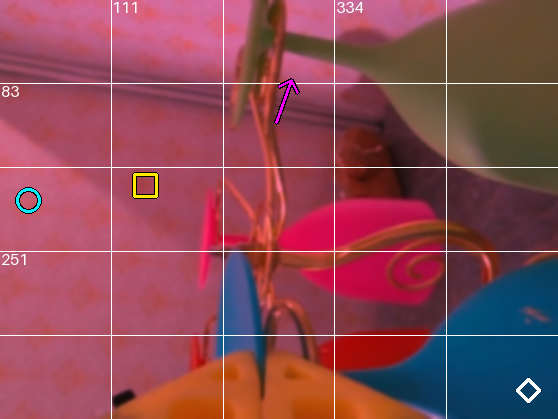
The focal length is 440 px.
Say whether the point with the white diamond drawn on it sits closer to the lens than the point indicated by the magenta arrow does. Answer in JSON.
{"answer": true}
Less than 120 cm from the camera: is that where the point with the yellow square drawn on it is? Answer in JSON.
{"answer": true}
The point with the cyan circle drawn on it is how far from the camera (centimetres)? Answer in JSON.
{"answer_cm": 77.7}
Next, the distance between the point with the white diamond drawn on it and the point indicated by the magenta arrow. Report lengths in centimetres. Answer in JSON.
{"answer_cm": 75.1}
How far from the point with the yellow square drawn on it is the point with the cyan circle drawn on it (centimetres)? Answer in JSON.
{"answer_cm": 20.7}
